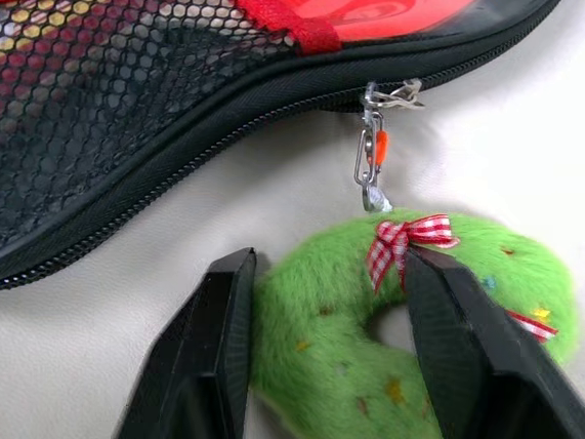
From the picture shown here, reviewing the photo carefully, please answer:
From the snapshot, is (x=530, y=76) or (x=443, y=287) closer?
(x=443, y=287)

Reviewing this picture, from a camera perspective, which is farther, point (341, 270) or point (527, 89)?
point (527, 89)

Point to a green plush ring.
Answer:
(311, 338)

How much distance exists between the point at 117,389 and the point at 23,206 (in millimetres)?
49

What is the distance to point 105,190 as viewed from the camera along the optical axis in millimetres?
88

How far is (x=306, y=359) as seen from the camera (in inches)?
3.32

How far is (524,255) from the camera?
0.320 feet

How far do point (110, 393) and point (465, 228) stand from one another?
9.7cm

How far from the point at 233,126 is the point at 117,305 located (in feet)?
0.177

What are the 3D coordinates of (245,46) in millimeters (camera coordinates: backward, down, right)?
(-97, -41, -11)

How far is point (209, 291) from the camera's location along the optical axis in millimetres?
76

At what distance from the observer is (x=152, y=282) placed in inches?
4.12

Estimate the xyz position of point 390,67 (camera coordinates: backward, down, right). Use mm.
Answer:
(-107, -40, 26)

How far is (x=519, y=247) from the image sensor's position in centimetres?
9.9

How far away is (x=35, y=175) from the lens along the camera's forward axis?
0.086 meters

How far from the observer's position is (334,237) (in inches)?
3.92

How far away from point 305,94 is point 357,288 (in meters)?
0.049
